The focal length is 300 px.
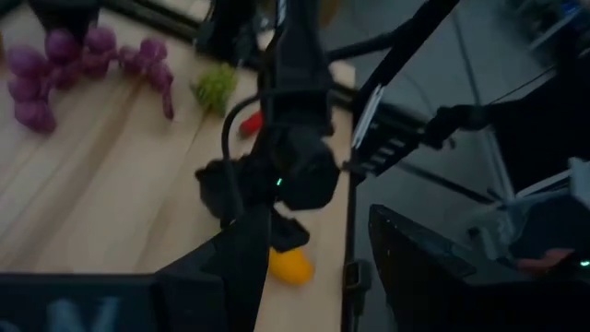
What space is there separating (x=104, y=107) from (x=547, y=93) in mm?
2968

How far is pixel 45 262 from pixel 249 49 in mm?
565

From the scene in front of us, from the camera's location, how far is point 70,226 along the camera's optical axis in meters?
0.418

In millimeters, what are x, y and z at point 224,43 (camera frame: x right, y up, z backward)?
(-166, 287, -683)

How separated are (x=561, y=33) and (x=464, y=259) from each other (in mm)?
5610

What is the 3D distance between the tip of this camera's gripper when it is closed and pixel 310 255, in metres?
0.452

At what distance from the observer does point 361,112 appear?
756 millimetres

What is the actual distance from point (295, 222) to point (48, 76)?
1.490ft

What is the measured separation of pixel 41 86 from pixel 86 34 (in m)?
0.125

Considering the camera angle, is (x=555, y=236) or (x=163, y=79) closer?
(x=163, y=79)

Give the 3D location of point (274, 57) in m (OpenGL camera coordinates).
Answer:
(-0.024, 0.120, -0.322)

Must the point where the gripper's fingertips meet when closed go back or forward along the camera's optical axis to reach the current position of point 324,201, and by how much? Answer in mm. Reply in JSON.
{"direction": "forward", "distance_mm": 221}

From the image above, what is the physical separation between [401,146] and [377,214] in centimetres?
79.7

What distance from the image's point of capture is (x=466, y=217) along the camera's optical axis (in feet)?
6.721

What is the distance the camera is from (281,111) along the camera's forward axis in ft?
1.086

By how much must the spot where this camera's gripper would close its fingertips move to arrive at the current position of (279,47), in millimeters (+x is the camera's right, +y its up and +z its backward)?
(-28, 149, -209)

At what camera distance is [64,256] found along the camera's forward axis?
39.8 cm

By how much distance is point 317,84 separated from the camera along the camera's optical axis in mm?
335

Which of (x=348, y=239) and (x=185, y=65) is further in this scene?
(x=185, y=65)

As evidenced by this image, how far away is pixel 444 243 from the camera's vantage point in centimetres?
7.5

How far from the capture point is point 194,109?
1.977 feet

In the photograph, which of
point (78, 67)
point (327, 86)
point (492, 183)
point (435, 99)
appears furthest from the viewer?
point (435, 99)

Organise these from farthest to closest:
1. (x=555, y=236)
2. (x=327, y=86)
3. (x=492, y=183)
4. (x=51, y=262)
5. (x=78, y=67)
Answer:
(x=492, y=183) > (x=555, y=236) > (x=78, y=67) > (x=51, y=262) > (x=327, y=86)

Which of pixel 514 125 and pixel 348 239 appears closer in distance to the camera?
pixel 348 239

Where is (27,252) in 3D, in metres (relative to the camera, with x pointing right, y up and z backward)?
(-0.352, -0.109, -0.386)

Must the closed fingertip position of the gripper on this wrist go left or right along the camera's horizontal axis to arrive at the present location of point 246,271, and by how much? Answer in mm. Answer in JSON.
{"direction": "left", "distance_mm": 22}

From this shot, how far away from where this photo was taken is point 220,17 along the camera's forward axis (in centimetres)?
63.8
